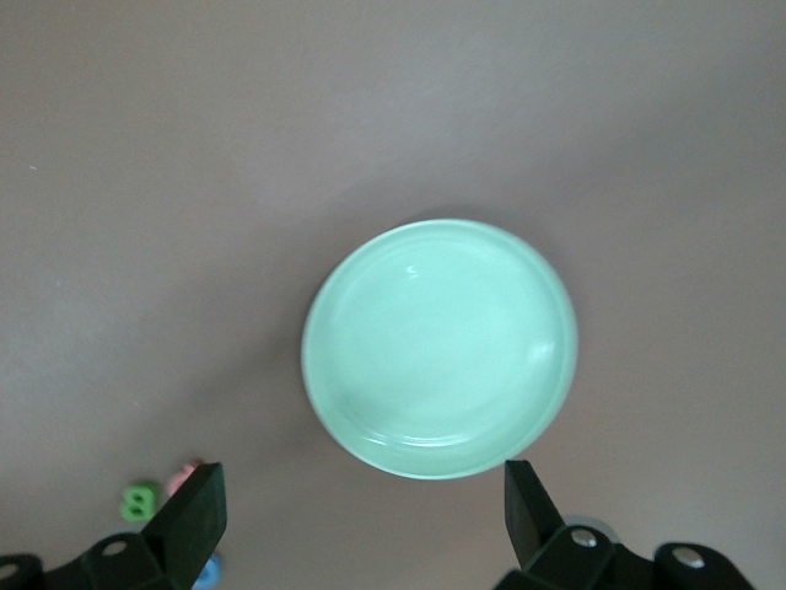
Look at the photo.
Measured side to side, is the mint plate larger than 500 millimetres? no
